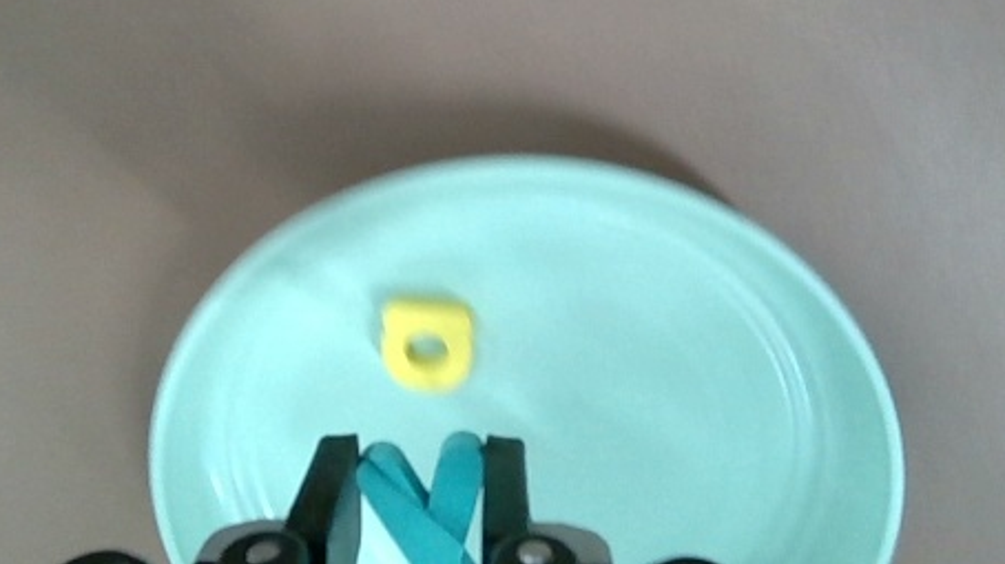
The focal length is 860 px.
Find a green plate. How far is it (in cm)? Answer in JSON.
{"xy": [689, 388], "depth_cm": 23.5}
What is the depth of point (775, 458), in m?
0.24
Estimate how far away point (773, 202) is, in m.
0.22
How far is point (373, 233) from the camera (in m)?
0.21
